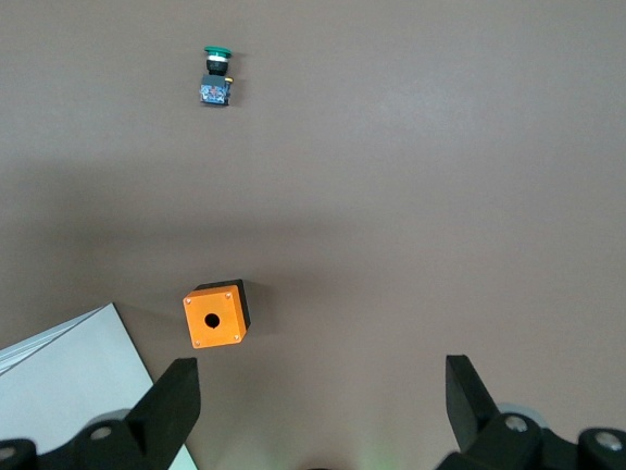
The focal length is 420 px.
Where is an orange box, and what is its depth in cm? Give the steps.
Position in the image: (215, 307)
Edge pixels: (187, 320), (247, 308)
Size in the image = sqrt((247 - 187)^2 + (320 - 308)^2) = 61 px
Real size ≈ 8.6 cm
Distance from the camera = focal length * real size / size in the image = 420 * 8.6 / 61 = 59.2 cm
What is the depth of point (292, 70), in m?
0.618
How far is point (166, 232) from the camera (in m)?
0.652
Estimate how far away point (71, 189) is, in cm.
64.2
